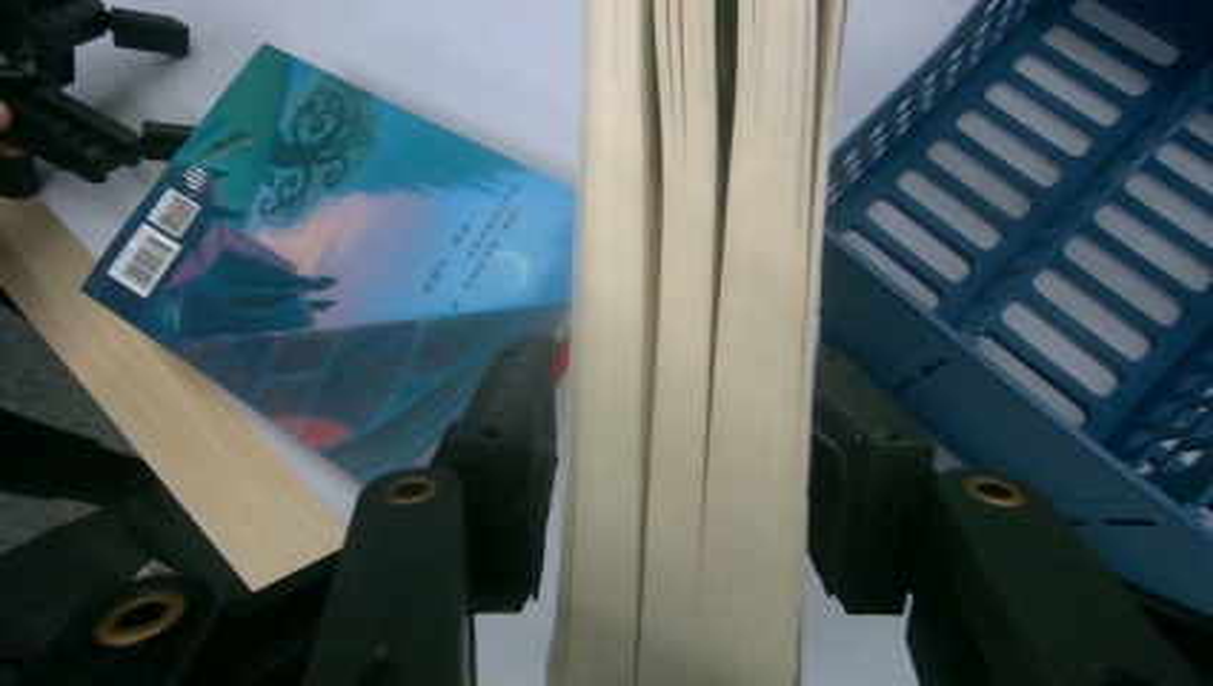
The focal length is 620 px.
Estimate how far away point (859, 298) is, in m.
0.249
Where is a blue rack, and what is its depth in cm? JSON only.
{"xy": [1022, 350], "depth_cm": 29.3}
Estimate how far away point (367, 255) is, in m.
0.306
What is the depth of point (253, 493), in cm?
34.9
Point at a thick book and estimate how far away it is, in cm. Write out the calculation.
Position in the image: (339, 255)
Edge pixels: (251, 408), (446, 129)
Apparent size = √((446 - 251)² + (408 - 129)²) = 340 px
Physical size ≈ 16.7 cm
Depth = focal length · physical size / apparent size = 620 · 16.7 / 340 = 30.5 cm
